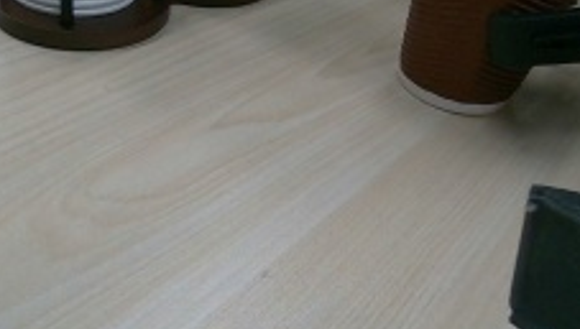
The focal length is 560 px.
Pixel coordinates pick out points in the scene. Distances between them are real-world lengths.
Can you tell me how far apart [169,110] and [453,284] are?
0.466ft

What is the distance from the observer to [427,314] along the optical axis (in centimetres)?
20.2

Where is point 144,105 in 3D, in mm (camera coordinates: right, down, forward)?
(-70, -28, 257)

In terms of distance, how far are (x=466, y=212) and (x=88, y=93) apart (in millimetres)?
179

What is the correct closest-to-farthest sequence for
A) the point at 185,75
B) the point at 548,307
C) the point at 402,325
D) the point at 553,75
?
1. the point at 548,307
2. the point at 402,325
3. the point at 185,75
4. the point at 553,75

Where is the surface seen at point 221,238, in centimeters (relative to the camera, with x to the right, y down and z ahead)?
(-2.6, 2.8, 20.5)

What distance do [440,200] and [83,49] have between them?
19.2cm

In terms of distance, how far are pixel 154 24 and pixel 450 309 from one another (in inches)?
8.32

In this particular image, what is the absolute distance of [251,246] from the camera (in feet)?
0.68

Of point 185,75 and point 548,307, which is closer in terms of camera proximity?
point 548,307

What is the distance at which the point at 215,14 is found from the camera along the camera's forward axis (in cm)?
34.9

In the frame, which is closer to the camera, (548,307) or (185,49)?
(548,307)

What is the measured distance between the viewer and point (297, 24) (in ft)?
1.19

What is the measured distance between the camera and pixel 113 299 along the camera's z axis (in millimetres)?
172

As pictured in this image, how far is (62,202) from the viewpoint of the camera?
198mm

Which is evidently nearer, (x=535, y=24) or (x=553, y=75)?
(x=535, y=24)

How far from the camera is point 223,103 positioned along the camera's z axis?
0.897ft

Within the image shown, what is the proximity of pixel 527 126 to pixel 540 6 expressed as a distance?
0.237 feet

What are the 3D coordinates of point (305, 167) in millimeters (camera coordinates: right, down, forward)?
(6, 1, 249)

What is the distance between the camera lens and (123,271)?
7.17 inches

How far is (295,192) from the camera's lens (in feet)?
0.77

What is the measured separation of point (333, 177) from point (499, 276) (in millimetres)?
74

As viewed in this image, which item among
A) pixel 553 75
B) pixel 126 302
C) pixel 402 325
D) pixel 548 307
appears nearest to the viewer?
pixel 548 307
